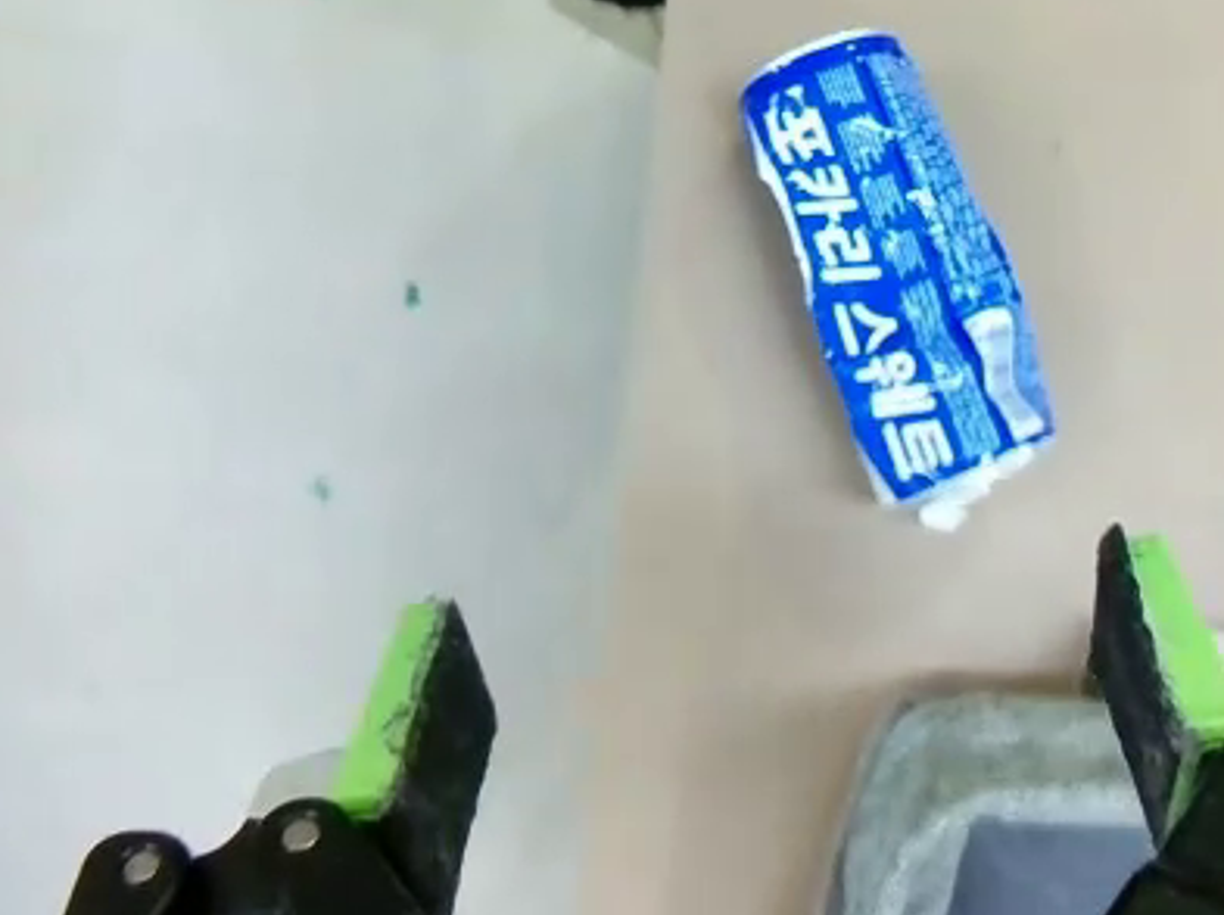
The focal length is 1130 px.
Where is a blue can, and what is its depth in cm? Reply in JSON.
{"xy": [904, 278], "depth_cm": 30.1}
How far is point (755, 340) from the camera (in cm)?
34.4
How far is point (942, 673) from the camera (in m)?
0.329
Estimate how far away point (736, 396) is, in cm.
34.1
